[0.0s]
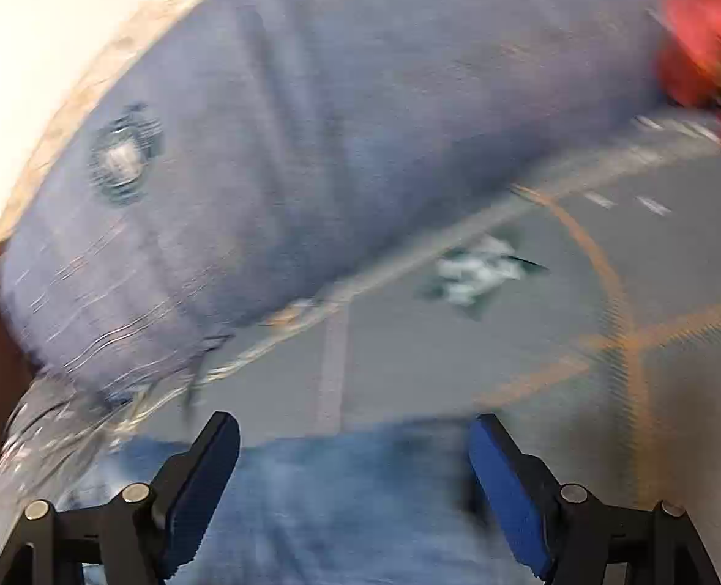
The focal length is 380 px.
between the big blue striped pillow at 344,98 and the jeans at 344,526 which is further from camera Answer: The big blue striped pillow
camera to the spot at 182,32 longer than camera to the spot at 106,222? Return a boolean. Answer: False
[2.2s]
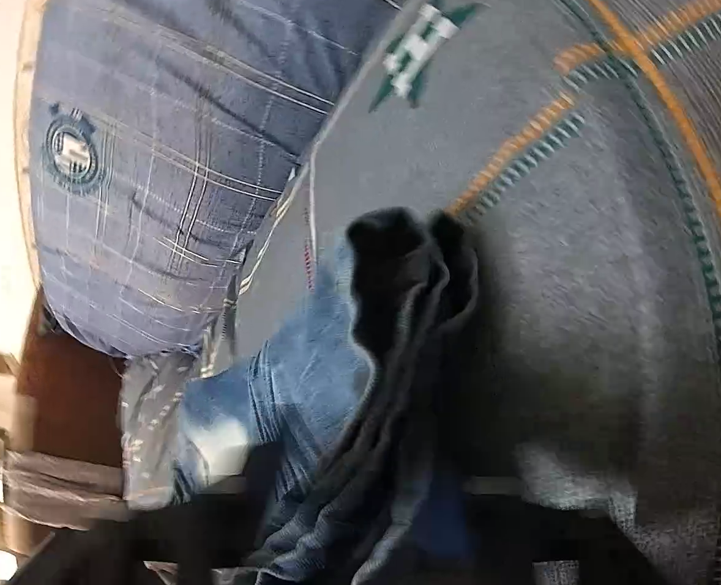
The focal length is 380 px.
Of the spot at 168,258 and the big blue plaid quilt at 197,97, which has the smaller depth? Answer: The big blue plaid quilt at 197,97
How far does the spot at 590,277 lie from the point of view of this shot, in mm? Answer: ~91 mm
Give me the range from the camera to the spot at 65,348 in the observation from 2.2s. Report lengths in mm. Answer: ~811 mm
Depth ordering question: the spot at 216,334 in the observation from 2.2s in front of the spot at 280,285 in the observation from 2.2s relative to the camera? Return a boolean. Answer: False
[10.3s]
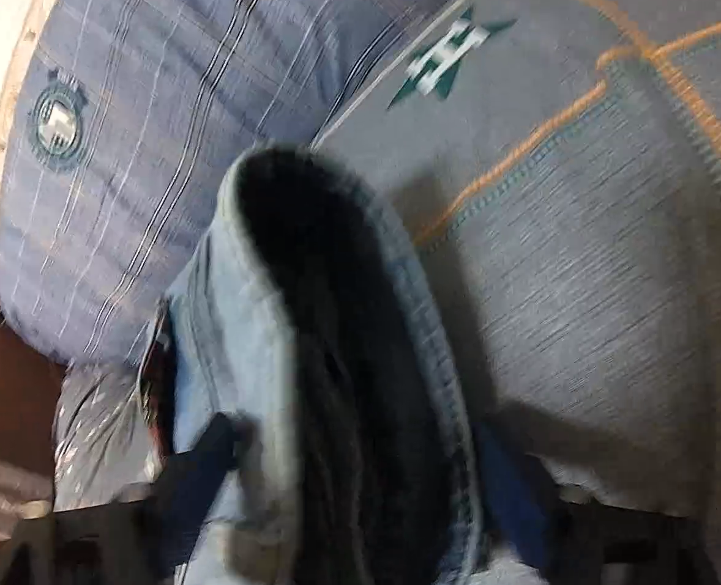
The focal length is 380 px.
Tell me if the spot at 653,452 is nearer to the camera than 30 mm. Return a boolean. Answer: False
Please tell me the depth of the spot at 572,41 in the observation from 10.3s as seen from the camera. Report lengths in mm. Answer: ~131 mm
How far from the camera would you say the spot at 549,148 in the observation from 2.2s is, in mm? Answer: ~107 mm
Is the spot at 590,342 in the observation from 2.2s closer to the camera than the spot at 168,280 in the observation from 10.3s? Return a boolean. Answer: True
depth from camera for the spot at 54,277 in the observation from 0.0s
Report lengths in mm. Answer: ~542 mm
